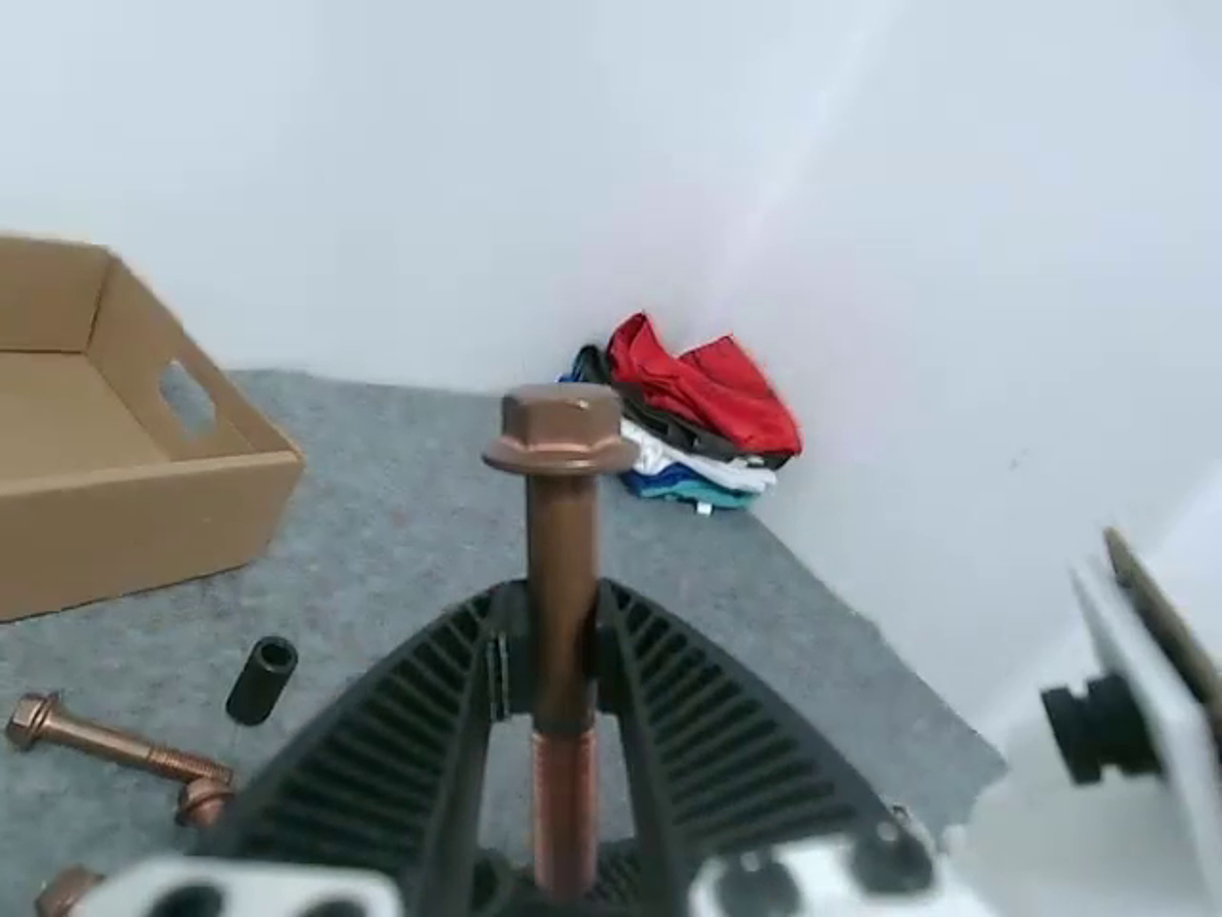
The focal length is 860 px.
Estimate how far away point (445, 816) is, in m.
0.09
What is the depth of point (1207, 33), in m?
0.58
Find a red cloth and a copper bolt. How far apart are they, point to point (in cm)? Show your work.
Red cloth: pixel (711, 386), depth: about 78.5 cm
Copper bolt: pixel (41, 721), depth: about 29.3 cm
Difference in the image plane: about 32.5 cm
Depth difference = 78.5 - 29.3 = 49.2 cm
Total distance = sqrt(difference in the image plane^2 + depth difference^2) = sqrt(32.5^2 + 49.2^2) = 59.0 cm
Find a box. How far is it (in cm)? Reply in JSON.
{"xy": [128, 491], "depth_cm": 33.0}
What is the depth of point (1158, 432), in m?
0.61
